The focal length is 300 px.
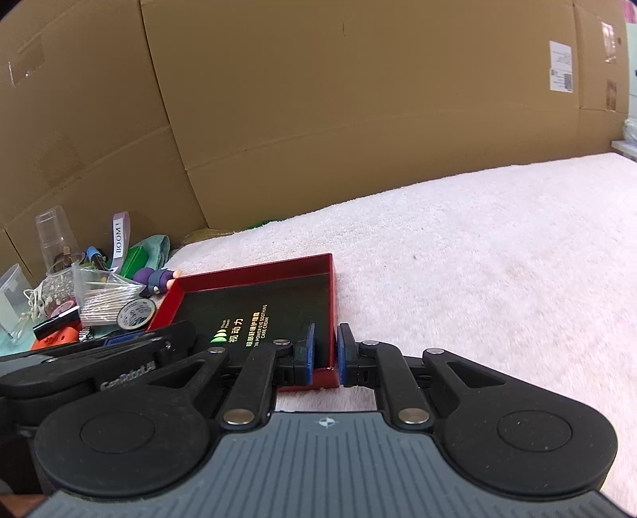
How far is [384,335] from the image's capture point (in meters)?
0.163

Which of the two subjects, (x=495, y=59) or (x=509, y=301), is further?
(x=495, y=59)

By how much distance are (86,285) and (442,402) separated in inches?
11.26

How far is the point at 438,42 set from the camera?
0.269 metres

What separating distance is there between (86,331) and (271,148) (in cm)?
27.1

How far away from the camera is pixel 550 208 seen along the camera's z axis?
238 mm

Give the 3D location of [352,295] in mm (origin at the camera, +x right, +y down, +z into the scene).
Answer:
(16, 23, 195)

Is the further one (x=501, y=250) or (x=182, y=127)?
(x=182, y=127)

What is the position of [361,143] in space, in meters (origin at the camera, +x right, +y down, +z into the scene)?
(0.038, -0.133, 0.321)

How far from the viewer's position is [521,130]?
0.354 metres

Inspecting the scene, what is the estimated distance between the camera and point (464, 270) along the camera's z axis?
19.3 cm

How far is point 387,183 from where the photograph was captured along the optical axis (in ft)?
1.163

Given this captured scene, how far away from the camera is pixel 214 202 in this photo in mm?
321

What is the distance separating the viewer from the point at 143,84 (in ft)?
0.749

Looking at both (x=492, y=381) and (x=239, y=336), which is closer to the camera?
(x=492, y=381)

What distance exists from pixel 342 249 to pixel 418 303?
0.086 metres

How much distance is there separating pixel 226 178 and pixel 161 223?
101 millimetres
